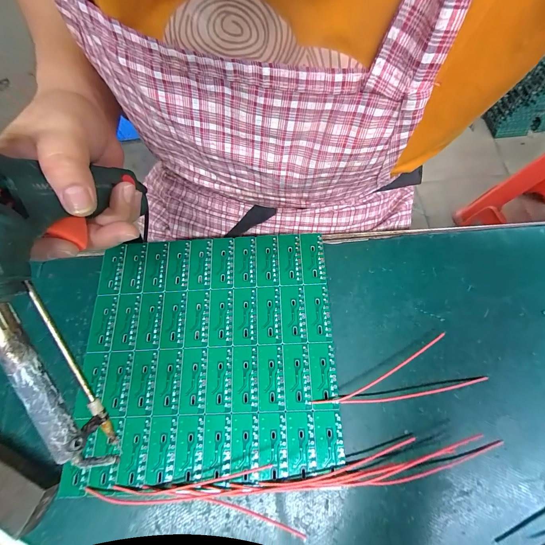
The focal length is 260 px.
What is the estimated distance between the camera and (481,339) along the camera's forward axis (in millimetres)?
206

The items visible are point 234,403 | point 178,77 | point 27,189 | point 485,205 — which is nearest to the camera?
point 27,189

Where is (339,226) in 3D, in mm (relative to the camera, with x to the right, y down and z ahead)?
(79, -55, 309)

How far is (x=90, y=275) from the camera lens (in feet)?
0.79

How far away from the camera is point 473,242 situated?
0.23 m

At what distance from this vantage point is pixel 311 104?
165mm

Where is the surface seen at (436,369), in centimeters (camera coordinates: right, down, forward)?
(12.6, 7.4, 20.1)

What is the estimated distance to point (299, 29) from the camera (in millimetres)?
146

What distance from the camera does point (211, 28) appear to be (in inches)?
5.94

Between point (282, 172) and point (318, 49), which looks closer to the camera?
point (318, 49)

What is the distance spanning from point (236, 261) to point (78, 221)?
0.12 metres

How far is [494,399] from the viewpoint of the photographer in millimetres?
192

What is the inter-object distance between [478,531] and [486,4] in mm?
286

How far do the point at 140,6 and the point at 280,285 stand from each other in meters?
0.19

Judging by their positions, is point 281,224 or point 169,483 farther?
point 281,224

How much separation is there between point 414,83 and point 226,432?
0.24m

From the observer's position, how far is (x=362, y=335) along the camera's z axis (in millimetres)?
212

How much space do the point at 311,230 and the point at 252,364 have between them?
170 millimetres

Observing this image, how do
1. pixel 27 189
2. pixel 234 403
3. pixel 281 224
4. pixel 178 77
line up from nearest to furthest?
pixel 27 189 → pixel 178 77 → pixel 234 403 → pixel 281 224

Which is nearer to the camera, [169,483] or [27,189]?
[27,189]

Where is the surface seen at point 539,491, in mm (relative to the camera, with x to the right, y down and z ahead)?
(177, 145, 173)

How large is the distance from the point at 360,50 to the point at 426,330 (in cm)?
19.7

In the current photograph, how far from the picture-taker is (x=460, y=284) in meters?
0.22
